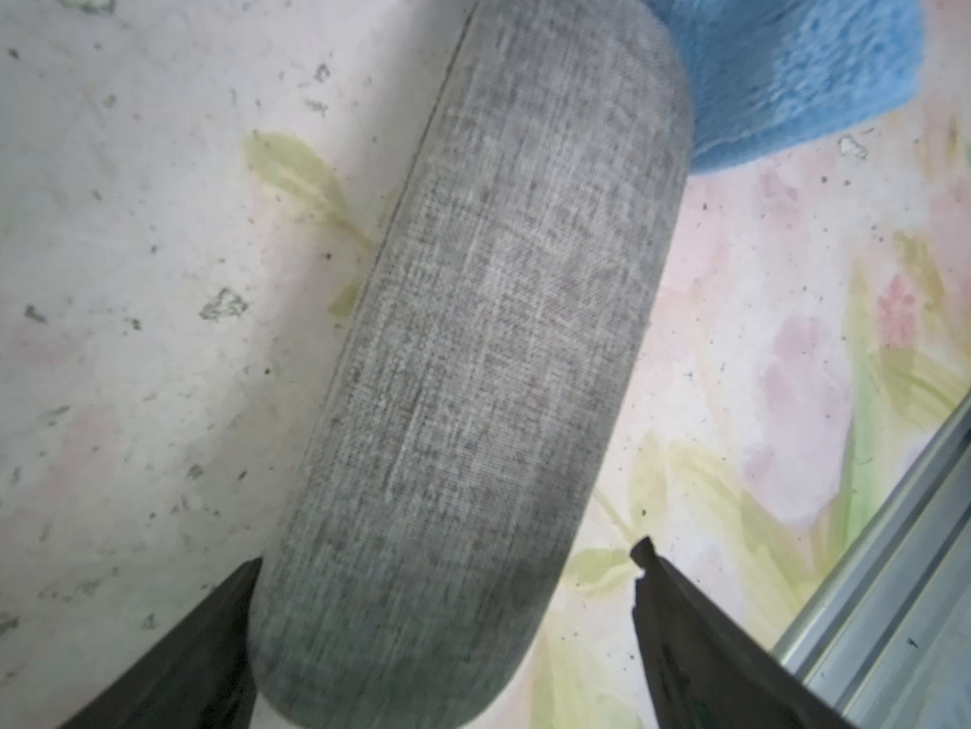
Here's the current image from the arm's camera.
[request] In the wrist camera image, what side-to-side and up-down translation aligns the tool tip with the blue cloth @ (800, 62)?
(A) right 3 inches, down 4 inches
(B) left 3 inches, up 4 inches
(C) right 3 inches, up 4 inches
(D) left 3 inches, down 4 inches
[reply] C
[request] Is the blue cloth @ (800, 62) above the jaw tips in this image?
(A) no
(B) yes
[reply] B
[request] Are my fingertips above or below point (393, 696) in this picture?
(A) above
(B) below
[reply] A
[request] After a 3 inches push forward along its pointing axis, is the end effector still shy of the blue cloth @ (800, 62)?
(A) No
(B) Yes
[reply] A
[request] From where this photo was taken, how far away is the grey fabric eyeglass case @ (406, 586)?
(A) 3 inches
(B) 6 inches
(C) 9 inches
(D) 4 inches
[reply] A
